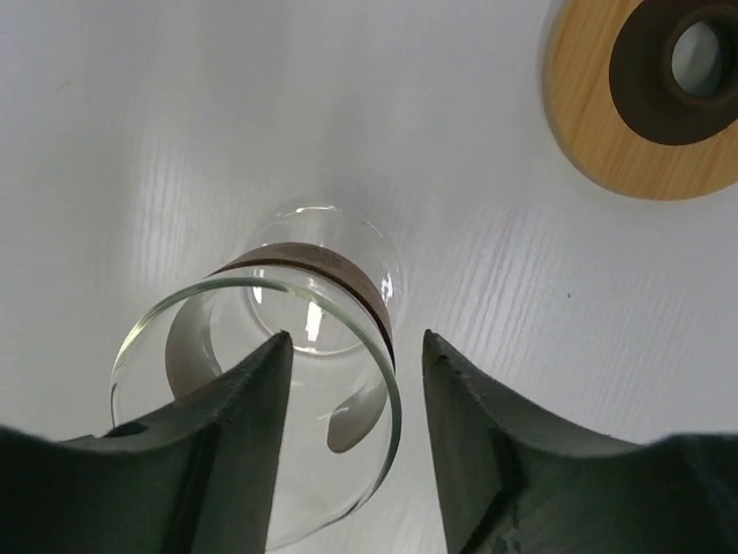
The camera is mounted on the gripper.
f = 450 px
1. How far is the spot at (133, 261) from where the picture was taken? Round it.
0.24 m
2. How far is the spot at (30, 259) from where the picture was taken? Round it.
0.24 m
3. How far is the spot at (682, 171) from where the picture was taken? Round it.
0.21 m
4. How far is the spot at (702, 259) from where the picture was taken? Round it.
0.23 m
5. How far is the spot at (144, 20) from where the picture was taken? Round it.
0.21 m
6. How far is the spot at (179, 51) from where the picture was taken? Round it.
0.21 m
